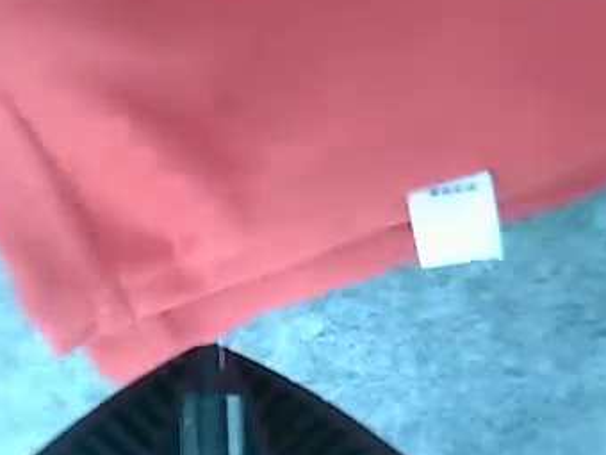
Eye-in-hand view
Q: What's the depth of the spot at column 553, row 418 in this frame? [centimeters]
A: 20 cm
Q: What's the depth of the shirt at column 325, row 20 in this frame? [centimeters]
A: 14 cm
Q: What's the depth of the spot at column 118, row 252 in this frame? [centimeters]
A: 16 cm
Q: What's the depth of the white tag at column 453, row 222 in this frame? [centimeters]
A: 16 cm
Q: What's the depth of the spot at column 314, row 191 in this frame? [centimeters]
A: 16 cm
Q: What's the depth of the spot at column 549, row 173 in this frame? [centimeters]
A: 16 cm
